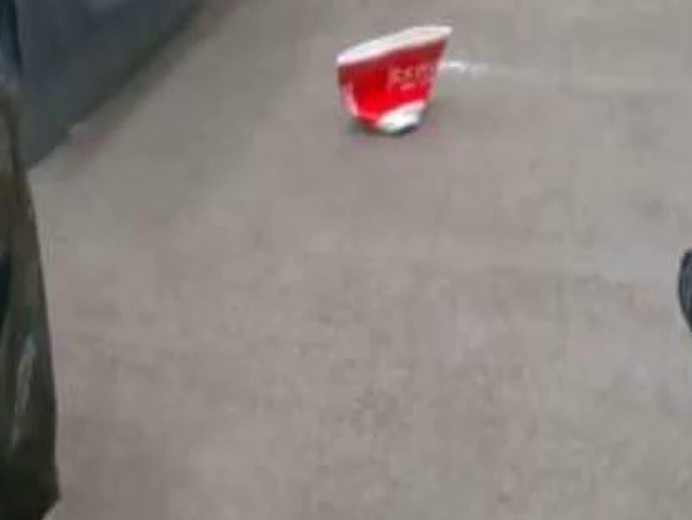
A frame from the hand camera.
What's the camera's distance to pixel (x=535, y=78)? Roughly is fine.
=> Approximately 113 cm.
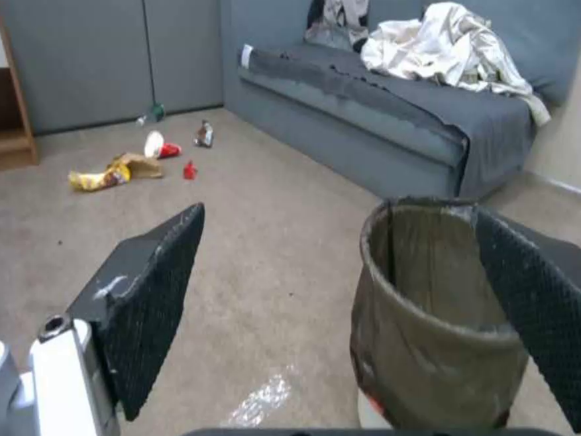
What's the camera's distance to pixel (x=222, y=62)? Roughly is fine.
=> Approximately 184 cm.
